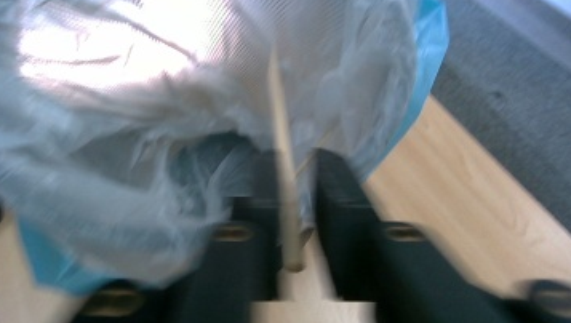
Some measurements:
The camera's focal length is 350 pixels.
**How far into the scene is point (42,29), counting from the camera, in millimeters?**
201 mm

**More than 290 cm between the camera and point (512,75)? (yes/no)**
no

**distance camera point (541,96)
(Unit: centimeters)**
133 cm

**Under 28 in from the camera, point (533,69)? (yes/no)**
no

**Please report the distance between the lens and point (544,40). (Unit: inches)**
58 in

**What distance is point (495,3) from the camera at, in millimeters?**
1567 mm

